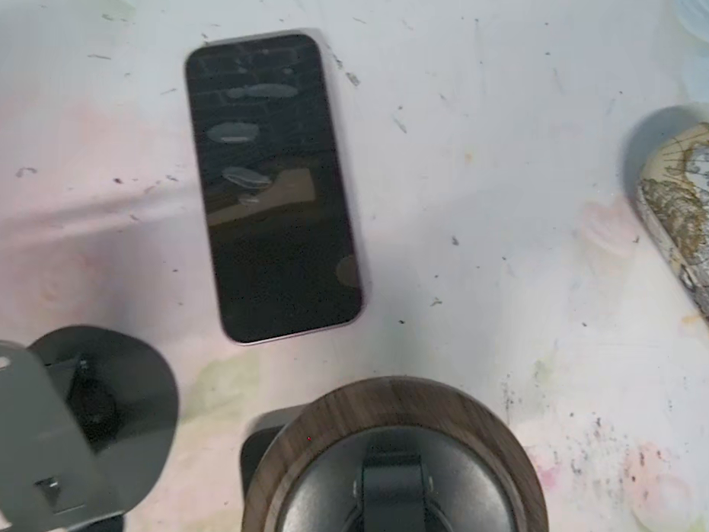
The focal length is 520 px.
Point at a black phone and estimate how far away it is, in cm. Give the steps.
Location: (280, 232)
Endpoints: (250, 39), (296, 333)
Apparent size = √((296 - 250)² + (333 - 39)²) = 298 px
Real size ≈ 14.7 cm
Distance = focal length · real size / apparent size = 520 · 14.7 / 298 = 25.7 cm
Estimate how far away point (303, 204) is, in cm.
26.1
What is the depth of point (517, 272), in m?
0.275
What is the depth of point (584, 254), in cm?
28.0
